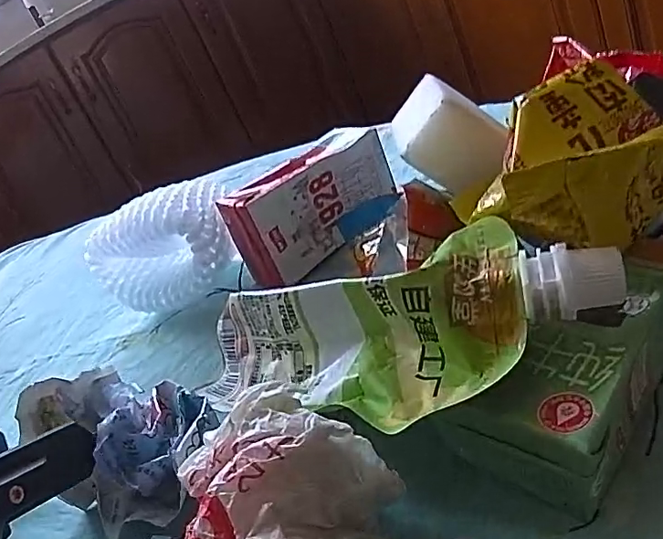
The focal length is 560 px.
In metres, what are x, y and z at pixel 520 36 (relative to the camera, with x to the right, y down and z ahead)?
(0.330, -0.429, 0.907)

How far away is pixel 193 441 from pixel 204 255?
12.5cm

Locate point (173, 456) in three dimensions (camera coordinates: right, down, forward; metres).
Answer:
(-0.047, 0.053, 0.153)

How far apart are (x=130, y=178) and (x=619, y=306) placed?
1.327 metres

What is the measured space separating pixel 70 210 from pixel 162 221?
44.99 inches

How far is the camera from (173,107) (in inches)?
51.53

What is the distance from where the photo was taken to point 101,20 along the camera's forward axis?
1.183 meters

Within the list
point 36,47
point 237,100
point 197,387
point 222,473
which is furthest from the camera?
point 237,100

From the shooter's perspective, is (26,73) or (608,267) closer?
(608,267)

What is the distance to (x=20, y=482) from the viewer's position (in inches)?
5.49

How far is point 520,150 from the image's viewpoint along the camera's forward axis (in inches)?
5.43

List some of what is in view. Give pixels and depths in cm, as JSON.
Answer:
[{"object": "crumpled white-and-red wrapper", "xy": [289, 535], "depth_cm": 9.7}, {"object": "green box", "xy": [572, 407], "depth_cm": 11.4}]

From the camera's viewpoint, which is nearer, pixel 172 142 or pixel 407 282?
pixel 407 282

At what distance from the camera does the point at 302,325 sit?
6.33 inches

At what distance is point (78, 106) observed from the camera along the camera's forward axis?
1215mm

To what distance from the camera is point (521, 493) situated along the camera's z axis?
0.424ft

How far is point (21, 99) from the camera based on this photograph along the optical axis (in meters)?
1.149

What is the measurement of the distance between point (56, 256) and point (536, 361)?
47.7 cm
